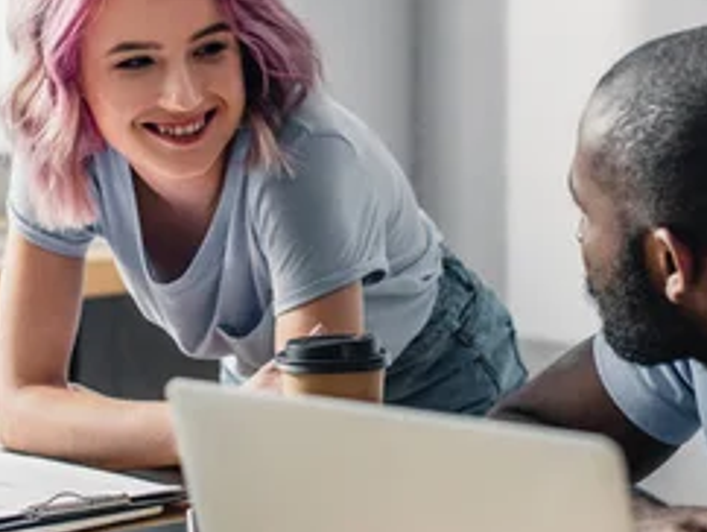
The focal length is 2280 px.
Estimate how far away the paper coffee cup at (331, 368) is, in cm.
169.3
